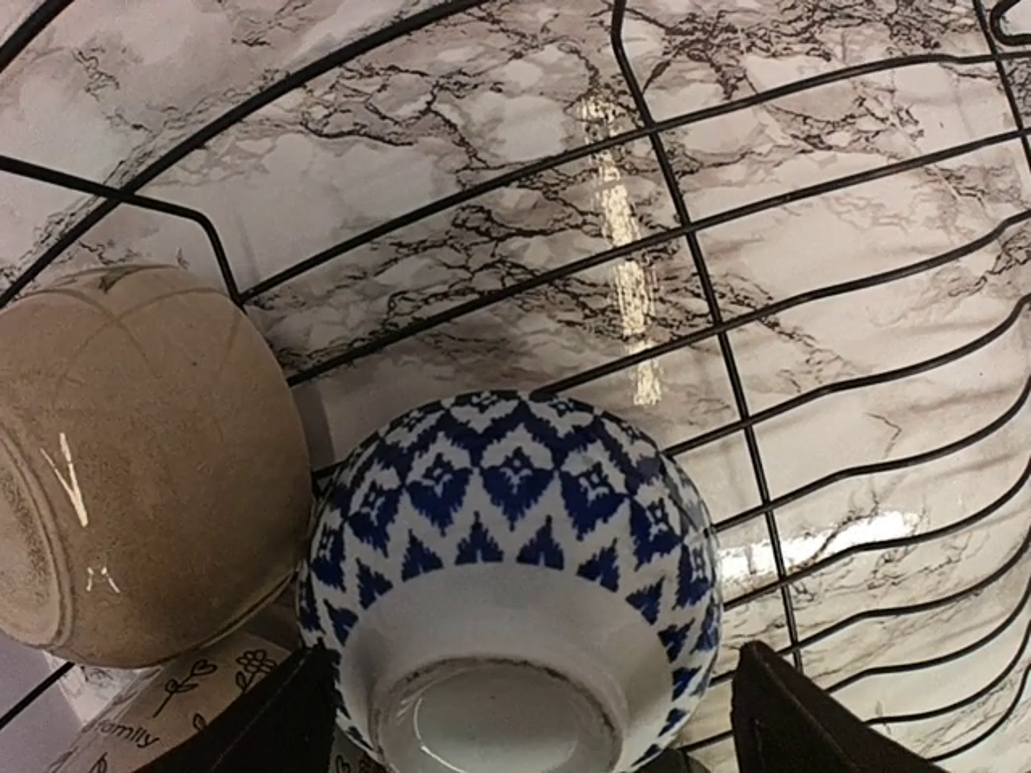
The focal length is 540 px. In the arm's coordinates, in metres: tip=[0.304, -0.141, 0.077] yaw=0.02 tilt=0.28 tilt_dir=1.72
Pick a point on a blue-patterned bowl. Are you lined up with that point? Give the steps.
Blue-patterned bowl: pixel (509, 588)
Where the gripper would land: (531, 680)
Error right in the image ≈ -0.003 m
Error up in the image ≈ 0.020 m
Image right, in the arm's axes = (cos(yaw), sin(yaw)) = (cos(0.02), sin(0.02)) = (1.000, 0.020)
Image up, in the arm's axes = (-sin(yaw), cos(yaw)) = (-0.020, 1.000)
Move = error right × image right + error up × image up = -0.003 × (1.000, 0.020) + 0.020 × (-0.020, 1.000) = (-0.003, 0.020) m
New position = tip + move = (0.304, -0.141) + (-0.003, 0.020) = (0.301, -0.121) m
Distance to move = √((-0.003)² + 0.020²) = 0.02022 m
Lined up (within 0.02 m)? 0.02022 ≥ 0.02, so no
